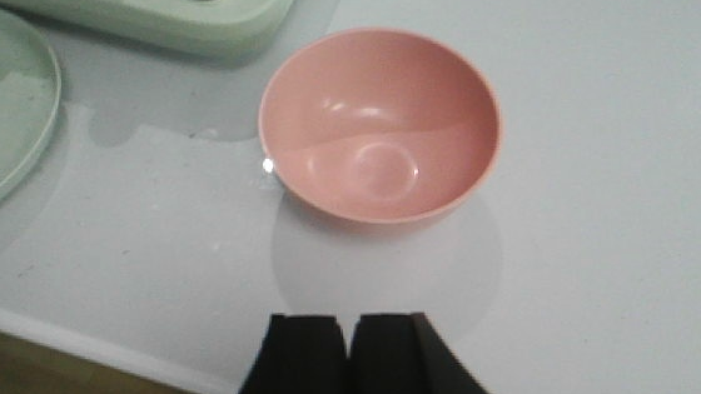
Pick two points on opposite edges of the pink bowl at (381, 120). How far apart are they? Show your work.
Real span ~ 13.6 cm
Opposite edges: (259, 125), (500, 125)
Span in the image = 500 - 259 = 241 px
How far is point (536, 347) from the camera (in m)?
0.336
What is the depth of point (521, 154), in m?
0.403
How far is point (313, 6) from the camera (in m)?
0.468
